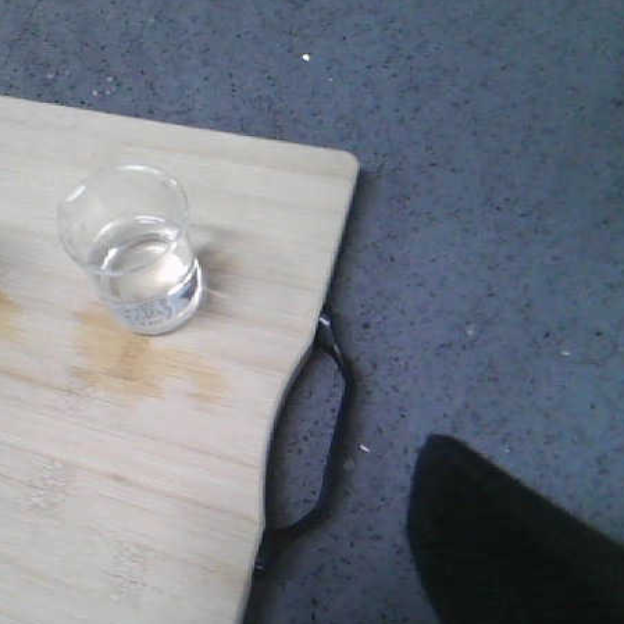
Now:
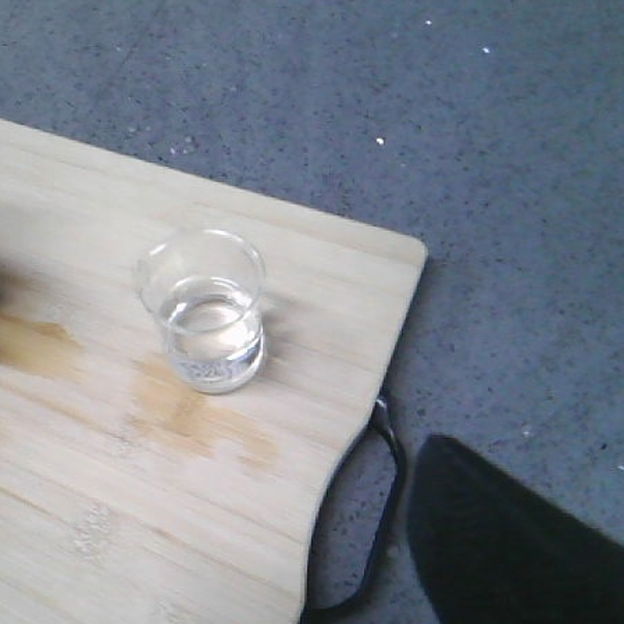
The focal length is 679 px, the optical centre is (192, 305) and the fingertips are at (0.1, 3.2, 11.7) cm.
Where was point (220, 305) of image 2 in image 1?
[152, 245]
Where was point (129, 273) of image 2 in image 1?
[60, 224]
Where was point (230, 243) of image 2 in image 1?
[147, 177]
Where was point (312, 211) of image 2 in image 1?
[240, 138]
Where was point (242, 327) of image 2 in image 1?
[176, 262]
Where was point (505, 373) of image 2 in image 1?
[445, 276]
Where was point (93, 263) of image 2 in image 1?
[22, 218]
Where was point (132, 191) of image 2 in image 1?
[54, 138]
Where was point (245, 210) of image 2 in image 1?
[172, 145]
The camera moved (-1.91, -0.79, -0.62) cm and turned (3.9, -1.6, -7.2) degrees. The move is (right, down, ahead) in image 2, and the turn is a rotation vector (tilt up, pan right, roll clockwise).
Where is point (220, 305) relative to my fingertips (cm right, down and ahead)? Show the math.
Same point in image 1: (152, 245)
Lens distortion: small
Without the rotation = (152, 245) rotated by (-3.9, 1.6, 7.2) degrees = (176, 288)
Shift in x = 176 − 220 = -44 px
Pixels from centre = 176 − 192 = -16 px
Depth = (focal length × move right − pixels from centre × move ahead) ÷ shift = (679 × (-1.91) − (-16) × (-0.62)) ÷ (-44) = (-1296.89 − 9.92) ÷ (-44) = -1306.81 ÷ (-44) = 29.7 cm
Right of the camera = (x − centre x) × depth ÷ focal length = (220 − 192) × 29.7 ÷ 679 = 1.2 cm
Down from the camera = (y − centre y) × depth ÷ focal length = (305 − 305) × 29.7 ÷ 679 = 0.0 cm
Offset = (right, down, depth) − fingertips = (1.2, 0.0, 29.7) − (0.1, 3.2, 11.7) = (1.1, -3.2, 18.0) cm
If I closed now, would that point be between the fingertips? no
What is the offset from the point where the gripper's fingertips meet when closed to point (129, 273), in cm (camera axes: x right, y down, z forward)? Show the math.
Same point in image 1: (60, 224)
Lens distortion: small
Without the rotation = (60, 224) rotated by (-3.9, 1.6, 7.2) degrees = (88, 256)
Shift in x = 88 − 129 = -41 px
Pixels from centre = 88 − 192 = -104 px
Depth = (focal length × move right − pixels from centre × move ahead) ÷ shift = (679 × (-1.91) − (-104) × (-0.62)) ÷ (-41) = (-1296.89 − 64.48) ÷ (-41) = -1361.37 ÷ (-41) = 33.2 cm
Right of the camera = (x − centre x) × depth ÷ focal length = (129 − 192) × 33.2 ÷ 679 = -3.1 cm
Down from the camera = (y − centre y) × depth ÷ focal length = (273 − 305) × 33.2 ÷ 679 = -1.6 cm
Offset = (right, down, depth) − fingertips = (-3.1, -1.6, 33.2) − (0.1, 3.2, 11.7) = (-3.2, -4.8, 21.5) cm
If I closed now, would that point be between the fingertips? no
